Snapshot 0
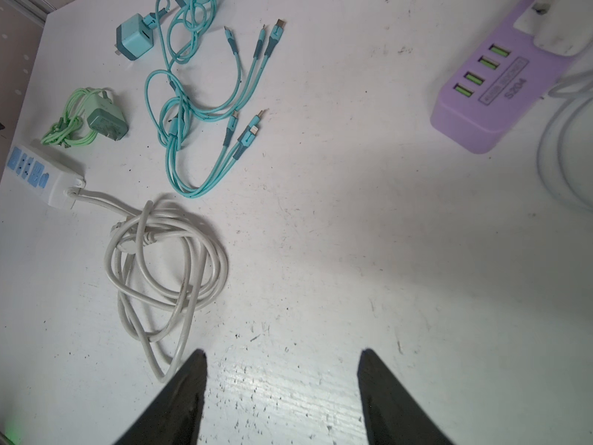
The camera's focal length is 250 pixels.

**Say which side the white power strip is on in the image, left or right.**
left

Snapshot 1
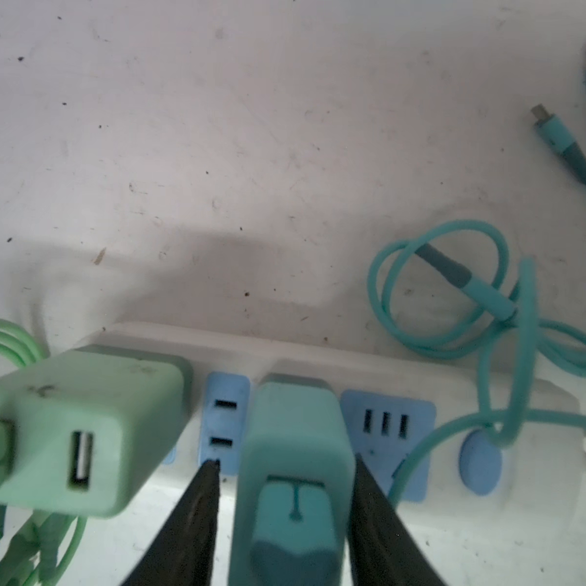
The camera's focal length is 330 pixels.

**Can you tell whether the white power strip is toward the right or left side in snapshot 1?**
right

